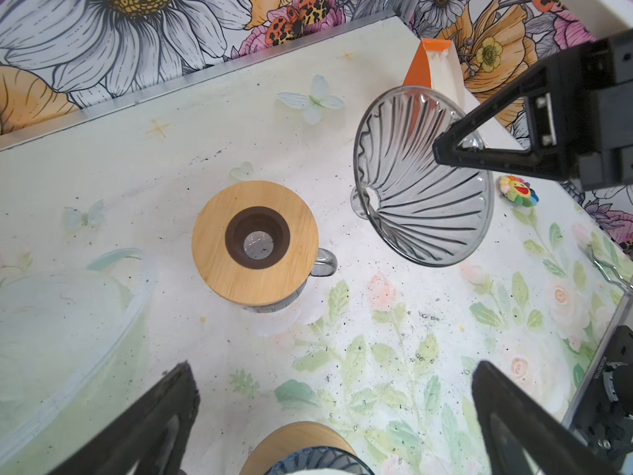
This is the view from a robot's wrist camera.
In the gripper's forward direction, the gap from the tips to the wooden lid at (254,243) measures 19.3 centimetres.
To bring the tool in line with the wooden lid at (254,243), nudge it left.
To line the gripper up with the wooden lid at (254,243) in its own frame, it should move 8.1 centimetres to the left and 6.6 centimetres down.
